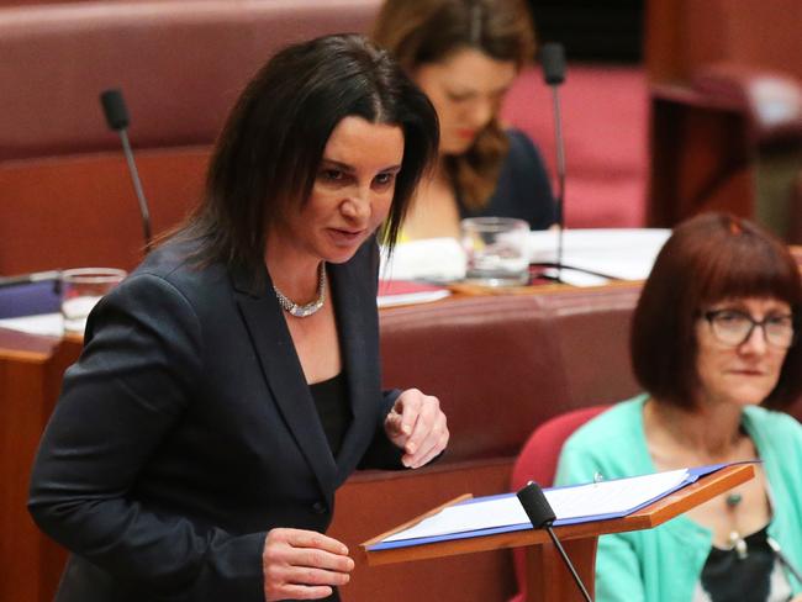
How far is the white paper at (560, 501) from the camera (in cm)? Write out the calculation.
Edge pixels: (410, 526), (678, 490)
Actual size parallel to the image plane: about 29.2 cm
Size in the image = sqrt((678 - 410)^2 + (526 - 490)^2) = 270 px
Focal length: about 9820 px
Distance = focal length * actual size / size in the image = 9820 * 29.2 / 270 = 1062.0 cm
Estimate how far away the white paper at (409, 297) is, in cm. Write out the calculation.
Edge pixels: (377, 302), (450, 294)
Actual size parallel to the image plane: about 8.6 cm
Size in the image = sqrt((450 - 377)^2 + (302 - 294)^2) = 73 px
Distance = focal length * actual size / size in the image = 9820 * 8.6 / 73 = 1156.9 cm
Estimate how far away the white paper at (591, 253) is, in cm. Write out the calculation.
Edge pixels: (529, 239), (669, 237)
Actual size parallel to the image plane: about 16.8 cm
Size in the image = sqrt((669 - 529)^2 + (239 - 237)^2) = 140 px
Distance = focal length * actual size / size in the image = 9820 * 16.8 / 140 = 1178.4 cm
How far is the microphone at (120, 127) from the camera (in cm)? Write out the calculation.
Edge pixels: (106, 90), (152, 241)
Actual size parallel to the image plane: about 18.7 cm
Size in the image = sqrt((152 - 106)^2 + (241 - 90)^2) = 158 px
Distance = focal length * actual size / size in the image = 9820 * 18.7 / 158 = 1162.2 cm
